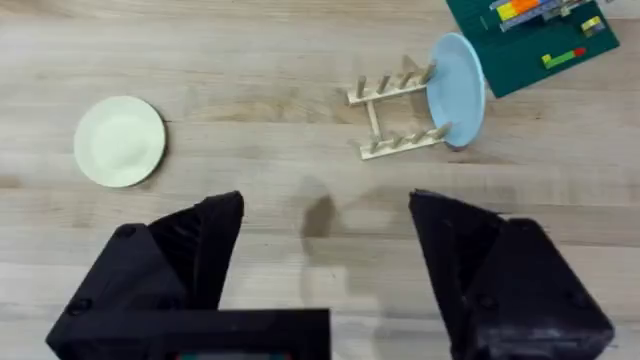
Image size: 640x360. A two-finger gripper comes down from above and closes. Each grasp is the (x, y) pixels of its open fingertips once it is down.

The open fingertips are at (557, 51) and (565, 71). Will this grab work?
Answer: Yes

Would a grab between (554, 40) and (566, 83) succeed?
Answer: Yes

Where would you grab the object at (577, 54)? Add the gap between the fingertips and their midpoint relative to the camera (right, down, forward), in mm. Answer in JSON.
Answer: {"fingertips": [[556, 49], [564, 75]], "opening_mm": 33, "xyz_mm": [282, -134, 436]}

